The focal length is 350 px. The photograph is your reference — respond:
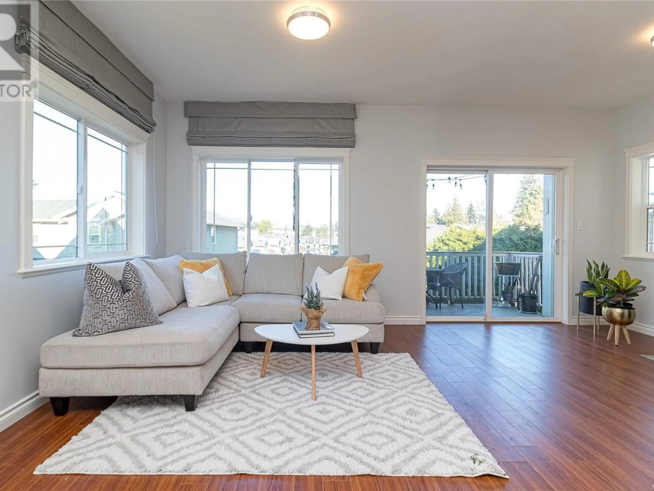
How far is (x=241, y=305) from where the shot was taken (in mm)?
3212

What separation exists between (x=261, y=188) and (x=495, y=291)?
10.9 ft

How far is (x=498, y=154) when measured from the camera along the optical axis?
448 centimetres

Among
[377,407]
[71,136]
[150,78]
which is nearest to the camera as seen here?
[377,407]

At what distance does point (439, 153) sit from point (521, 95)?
105cm

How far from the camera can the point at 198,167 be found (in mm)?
4381

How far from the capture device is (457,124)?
4457mm

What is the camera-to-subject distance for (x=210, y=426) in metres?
1.90

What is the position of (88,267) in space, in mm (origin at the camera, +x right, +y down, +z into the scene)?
(-1502, 141, 2191)

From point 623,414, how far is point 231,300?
9.98ft

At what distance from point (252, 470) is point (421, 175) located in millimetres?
3779

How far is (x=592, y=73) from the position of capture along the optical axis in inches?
138

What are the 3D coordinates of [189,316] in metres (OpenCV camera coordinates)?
(-1.00, 0.52, 2.55)

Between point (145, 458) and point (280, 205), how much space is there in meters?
3.26

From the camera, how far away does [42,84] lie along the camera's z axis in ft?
7.11

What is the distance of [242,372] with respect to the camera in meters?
2.69

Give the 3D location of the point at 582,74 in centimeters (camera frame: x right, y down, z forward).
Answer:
(252, -169, 351)

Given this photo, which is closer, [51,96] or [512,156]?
[51,96]

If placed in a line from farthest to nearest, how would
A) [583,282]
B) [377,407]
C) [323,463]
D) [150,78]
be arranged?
1. [583,282]
2. [150,78]
3. [377,407]
4. [323,463]

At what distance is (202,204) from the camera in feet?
14.5

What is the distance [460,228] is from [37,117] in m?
4.37

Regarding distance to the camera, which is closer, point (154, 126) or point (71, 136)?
point (71, 136)

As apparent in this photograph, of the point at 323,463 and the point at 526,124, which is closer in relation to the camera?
the point at 323,463
